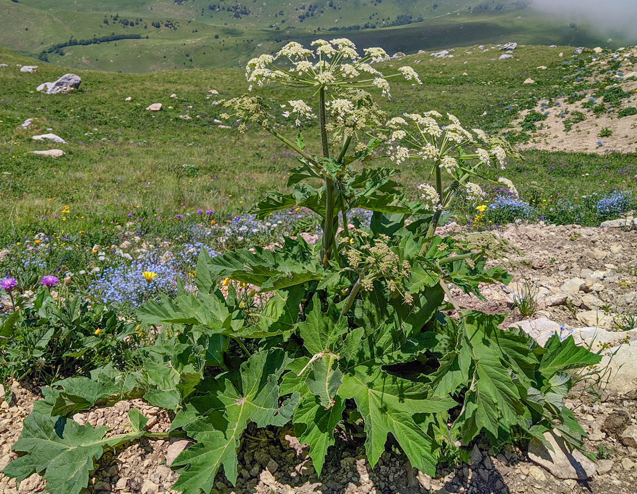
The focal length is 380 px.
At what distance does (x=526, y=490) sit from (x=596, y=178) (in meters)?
13.0

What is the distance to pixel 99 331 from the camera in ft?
10.5

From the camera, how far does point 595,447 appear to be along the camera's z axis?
255 cm

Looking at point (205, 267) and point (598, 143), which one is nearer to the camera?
point (205, 267)

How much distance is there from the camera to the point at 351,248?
2502 millimetres

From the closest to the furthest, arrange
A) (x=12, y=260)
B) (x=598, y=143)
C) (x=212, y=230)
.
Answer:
(x=12, y=260), (x=212, y=230), (x=598, y=143)

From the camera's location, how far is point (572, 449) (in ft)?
8.16

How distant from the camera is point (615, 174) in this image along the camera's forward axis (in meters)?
12.4

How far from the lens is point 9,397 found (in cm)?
264

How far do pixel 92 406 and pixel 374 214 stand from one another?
2.63 meters

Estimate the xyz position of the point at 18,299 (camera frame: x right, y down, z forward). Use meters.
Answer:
(-2.47, 0.43, 3.08)

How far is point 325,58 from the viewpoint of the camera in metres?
2.88

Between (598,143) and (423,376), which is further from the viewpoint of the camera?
(598,143)

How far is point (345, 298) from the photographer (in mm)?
2977

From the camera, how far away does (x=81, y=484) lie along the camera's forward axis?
2.08 m

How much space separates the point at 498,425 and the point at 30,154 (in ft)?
56.9

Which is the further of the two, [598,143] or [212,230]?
[598,143]

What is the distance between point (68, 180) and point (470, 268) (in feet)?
39.3

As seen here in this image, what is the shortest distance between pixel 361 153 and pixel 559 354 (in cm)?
194

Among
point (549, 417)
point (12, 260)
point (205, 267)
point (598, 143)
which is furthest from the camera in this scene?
point (598, 143)

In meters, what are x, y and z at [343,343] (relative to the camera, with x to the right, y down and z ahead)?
(0.17, 0.63, 2.46)

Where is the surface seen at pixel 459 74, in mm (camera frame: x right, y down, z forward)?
(16271, -19913, 43281)

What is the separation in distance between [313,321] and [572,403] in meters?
2.10
